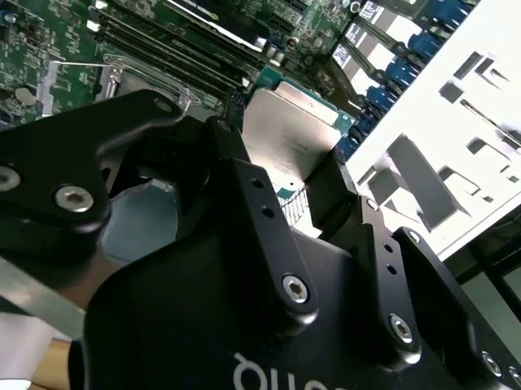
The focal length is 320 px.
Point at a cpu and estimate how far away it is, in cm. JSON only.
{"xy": [289, 130], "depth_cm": 14.4}
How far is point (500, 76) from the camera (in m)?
0.325
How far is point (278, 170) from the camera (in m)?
0.157
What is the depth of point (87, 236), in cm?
6.2
